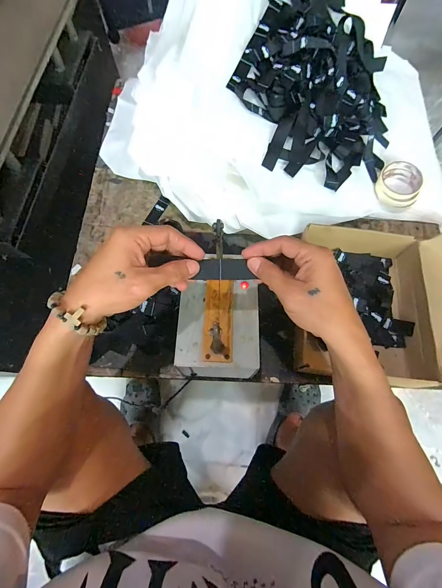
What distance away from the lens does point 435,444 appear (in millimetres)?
788

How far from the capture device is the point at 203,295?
15.68 inches

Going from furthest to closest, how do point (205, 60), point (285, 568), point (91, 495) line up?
point (205, 60)
point (91, 495)
point (285, 568)

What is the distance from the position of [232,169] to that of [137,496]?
2.097ft

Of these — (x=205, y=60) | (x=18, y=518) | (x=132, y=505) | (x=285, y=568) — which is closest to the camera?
(x=18, y=518)

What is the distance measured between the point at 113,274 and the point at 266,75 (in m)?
0.519

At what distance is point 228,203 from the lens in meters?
0.558

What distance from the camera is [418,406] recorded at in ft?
2.476

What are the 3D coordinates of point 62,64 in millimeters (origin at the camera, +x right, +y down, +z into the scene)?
(-344, -500, 591)

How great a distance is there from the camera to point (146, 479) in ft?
1.637

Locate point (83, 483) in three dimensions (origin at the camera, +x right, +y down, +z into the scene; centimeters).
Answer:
(-18.8, 25.9, 36.9)

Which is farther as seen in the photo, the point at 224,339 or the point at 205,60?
the point at 205,60

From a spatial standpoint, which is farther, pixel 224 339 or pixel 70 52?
pixel 70 52

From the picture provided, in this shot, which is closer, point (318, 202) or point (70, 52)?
point (318, 202)

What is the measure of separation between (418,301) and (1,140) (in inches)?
29.63

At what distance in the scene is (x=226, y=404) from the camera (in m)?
0.807

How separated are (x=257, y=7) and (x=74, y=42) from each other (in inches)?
17.10

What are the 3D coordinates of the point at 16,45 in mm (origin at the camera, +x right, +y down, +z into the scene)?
(-373, -453, 494)

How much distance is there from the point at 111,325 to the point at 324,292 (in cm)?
37.5

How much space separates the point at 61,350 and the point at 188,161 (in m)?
0.435

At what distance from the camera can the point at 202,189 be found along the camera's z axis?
1.814 ft

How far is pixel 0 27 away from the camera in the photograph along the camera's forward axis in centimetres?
50.5

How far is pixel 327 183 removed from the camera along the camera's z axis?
0.512 m
